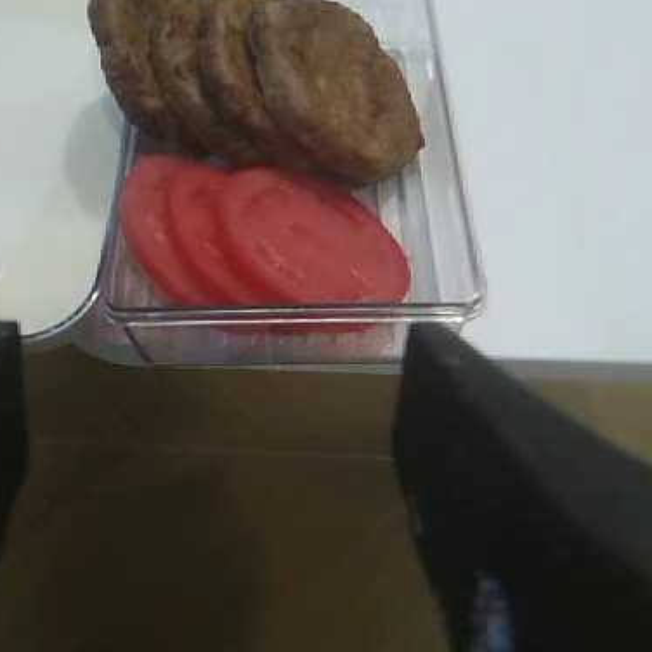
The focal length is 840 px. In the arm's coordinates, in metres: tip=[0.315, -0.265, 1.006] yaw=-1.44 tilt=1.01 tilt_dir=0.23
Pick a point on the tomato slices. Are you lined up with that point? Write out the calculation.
Tomato slices: at (262, 236)
Spot straight below the gripper: (301, 624)
Gap right in the picture ≈ -0.003 m
Gap up in the picture ≈ 0.123 m
Picture right, in the arm's axes = (cos(yaw), sin(yaw)) = (cos(-1.44), sin(-1.44)) = (0.130, -0.991)
Picture up, in the arm's axes = (-sin(yaw), cos(yaw)) = (0.991, 0.130)
Move = gap right · picture right + gap up · picture up = -0.003 · (0.130, -0.991) + 0.123 · (0.991, 0.130) = (0.122, 0.019) m
Target = tip + move = (0.315, -0.265) + (0.122, 0.019) = (0.437, -0.246) m
Length of the move = √(0.122² + 0.019²) = 0.123 m
Lined up (within 0.02 m)? 0.123 ≥ 0.02, so no
